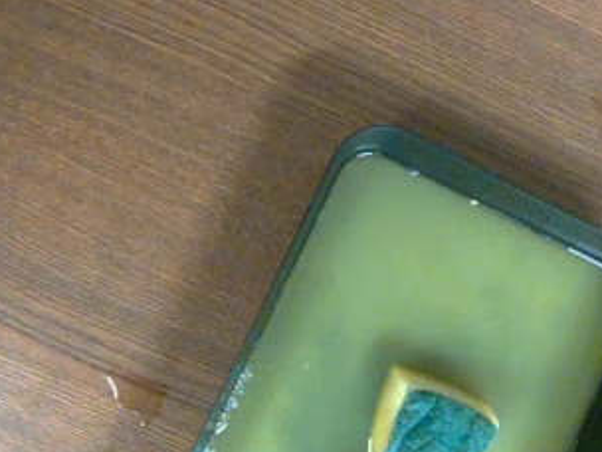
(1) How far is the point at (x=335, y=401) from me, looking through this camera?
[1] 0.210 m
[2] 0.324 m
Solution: [2] 0.324 m
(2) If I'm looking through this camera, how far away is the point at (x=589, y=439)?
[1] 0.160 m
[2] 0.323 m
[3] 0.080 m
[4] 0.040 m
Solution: [2] 0.323 m
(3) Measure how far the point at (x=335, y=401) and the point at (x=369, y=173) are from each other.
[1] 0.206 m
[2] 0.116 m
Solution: [2] 0.116 m
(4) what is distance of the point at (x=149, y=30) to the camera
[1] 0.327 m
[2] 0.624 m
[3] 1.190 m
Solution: [1] 0.327 m
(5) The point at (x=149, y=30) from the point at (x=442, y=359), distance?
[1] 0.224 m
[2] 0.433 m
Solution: [1] 0.224 m
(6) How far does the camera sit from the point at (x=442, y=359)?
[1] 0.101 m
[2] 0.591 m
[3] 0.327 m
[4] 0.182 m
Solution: [3] 0.327 m
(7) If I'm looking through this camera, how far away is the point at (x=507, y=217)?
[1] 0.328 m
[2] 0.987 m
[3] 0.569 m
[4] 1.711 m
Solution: [1] 0.328 m
